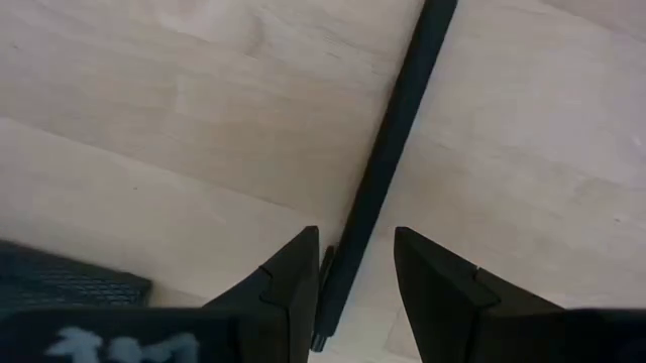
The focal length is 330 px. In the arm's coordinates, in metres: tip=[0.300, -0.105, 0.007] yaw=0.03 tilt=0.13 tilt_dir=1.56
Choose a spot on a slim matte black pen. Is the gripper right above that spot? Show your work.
Slim matte black pen: pixel (383, 165)
Where the gripper would land: (353, 228)
Offset right in the picture ≈ 0.011 m
Offset up in the picture ≈ 0.023 m
Picture right, in the arm's axes = (cos(yaw), sin(yaw)) = (cos(0.03), sin(0.03)) = (1.000, 0.030)
Picture up, in the arm's axes = (-sin(yaw), cos(yaw)) = (-0.030, 1.000)
Move = offset right · picture right + offset up · picture up = 0.011 · (1.000, 0.030) + 0.023 · (-0.030, 1.000) = (0.010, 0.023) m
Goal = tip + move = (0.300, -0.105) + (0.010, 0.023) = (0.310, -0.082) m
Length of the move = √(0.010² + 0.023²) = 0.025 m
Lined up (within 0.02 m)? 0.025 ≥ 0.02, so no
